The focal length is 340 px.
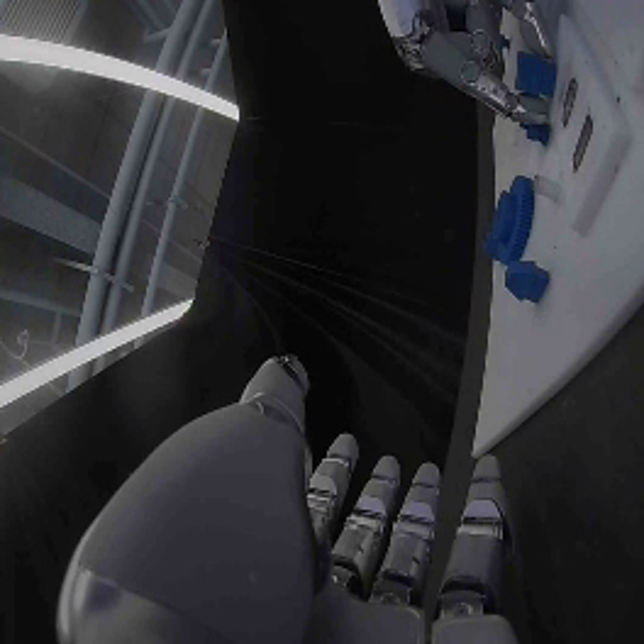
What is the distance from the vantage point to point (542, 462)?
0.126 m

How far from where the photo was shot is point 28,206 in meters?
1.575

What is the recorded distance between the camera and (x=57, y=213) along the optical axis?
1.807 metres

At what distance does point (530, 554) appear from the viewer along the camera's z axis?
0.108 metres

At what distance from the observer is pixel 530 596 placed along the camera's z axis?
94 millimetres

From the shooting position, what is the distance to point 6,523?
0.442m

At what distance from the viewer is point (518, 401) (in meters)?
0.161
